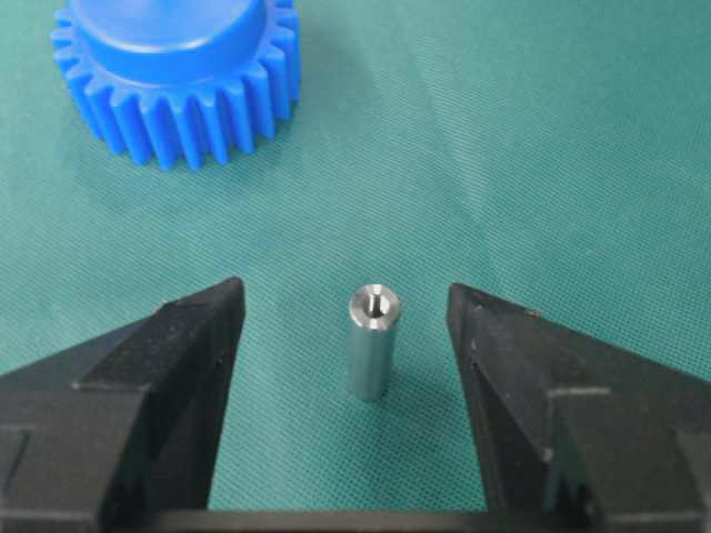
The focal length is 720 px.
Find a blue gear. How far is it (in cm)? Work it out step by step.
Location: (173, 78)
Edges: (68, 84), (298, 84)
Span in pixels = 298 − 68 = 230 px
Physical span ≈ 7.3 cm
Distance = focal length × physical span ÷ span in pixels = 720 × 7.3 ÷ 230 = 22.9 cm
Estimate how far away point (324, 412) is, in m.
0.200
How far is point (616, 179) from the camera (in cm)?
24.0
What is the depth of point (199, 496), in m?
0.126
